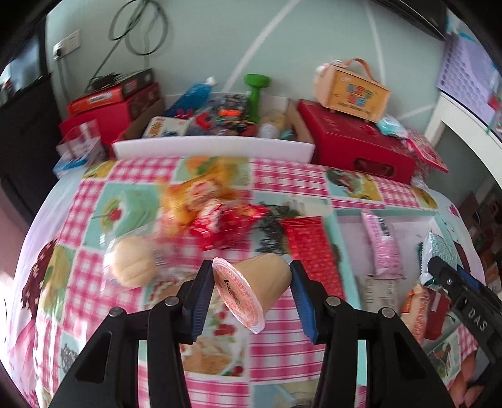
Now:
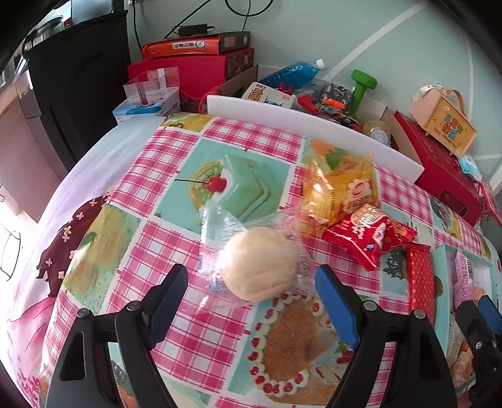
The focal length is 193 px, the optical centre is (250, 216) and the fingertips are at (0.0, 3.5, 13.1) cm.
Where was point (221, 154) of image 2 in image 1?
[119, 191]
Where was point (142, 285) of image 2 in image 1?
[81, 293]
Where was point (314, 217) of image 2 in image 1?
[174, 220]
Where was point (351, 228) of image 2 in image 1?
[200, 221]
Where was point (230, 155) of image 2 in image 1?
[125, 190]
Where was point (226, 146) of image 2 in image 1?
[122, 184]
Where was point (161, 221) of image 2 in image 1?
[87, 248]
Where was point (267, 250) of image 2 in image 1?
[129, 250]
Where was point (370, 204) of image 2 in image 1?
[217, 197]
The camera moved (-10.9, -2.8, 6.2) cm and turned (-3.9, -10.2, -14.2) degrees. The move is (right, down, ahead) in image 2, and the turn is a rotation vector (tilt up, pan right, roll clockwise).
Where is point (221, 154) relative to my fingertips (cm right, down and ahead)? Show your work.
Same point in image 1: (119, 191)
Lens distortion: too large to triangulate
Depth ≈ 21.8 cm
Right of the camera ≈ -3.4 cm
Down from the camera ≈ -7.2 cm
From the fingertips = (right, down, depth) - fingertips = (-3.4, -7.2, 21.8) - (0.0, 3.5, 13.1) = (-3.4, -10.7, 8.7) cm
Would closing now pinch that exact spot? no
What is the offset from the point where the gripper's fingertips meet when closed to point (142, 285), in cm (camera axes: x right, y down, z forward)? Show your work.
Same point in image 1: (81, 293)
Lens distortion: too large to triangulate
Depth ≈ 14.6 cm
Right of the camera ≈ -9.7 cm
Down from the camera ≈ 6.3 cm
From the fingertips = (right, down, depth) - fingertips = (-9.7, 6.3, 14.6) - (0.0, 3.5, 13.1) = (-9.7, 2.8, 1.5) cm
Would closing now pinch that exact spot? no
